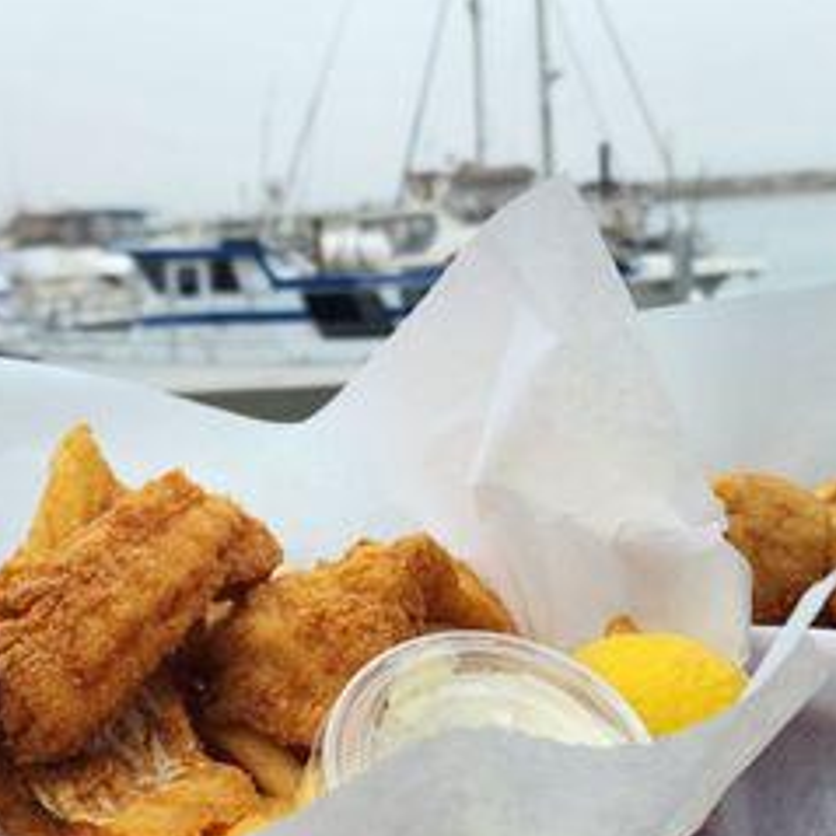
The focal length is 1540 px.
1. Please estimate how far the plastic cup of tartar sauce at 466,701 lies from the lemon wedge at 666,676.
The plastic cup of tartar sauce at 466,701 and the lemon wedge at 666,676 are 4.6cm apart.
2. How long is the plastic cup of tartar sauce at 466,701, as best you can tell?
Based on the photo, the length of the plastic cup of tartar sauce at 466,701 is estimated at 6.5cm.
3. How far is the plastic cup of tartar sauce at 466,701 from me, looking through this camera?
The photo places the plastic cup of tartar sauce at 466,701 at a depth of 34.8cm.
